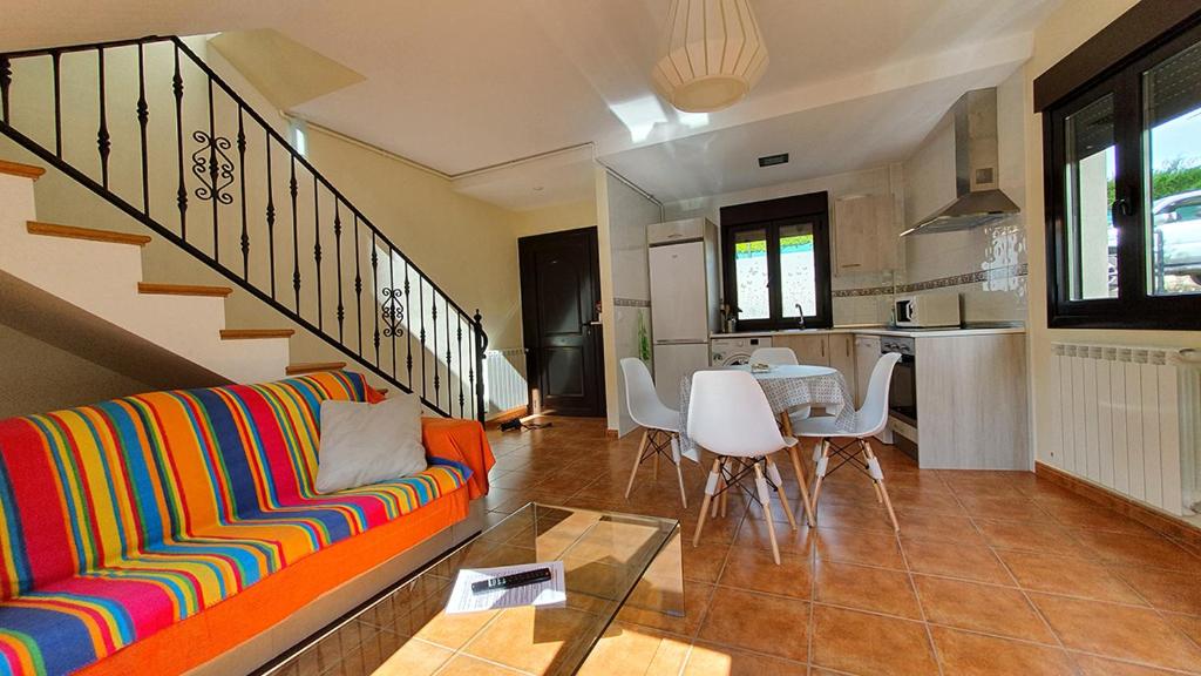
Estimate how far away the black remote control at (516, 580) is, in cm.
130.3
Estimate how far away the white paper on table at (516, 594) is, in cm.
126.6
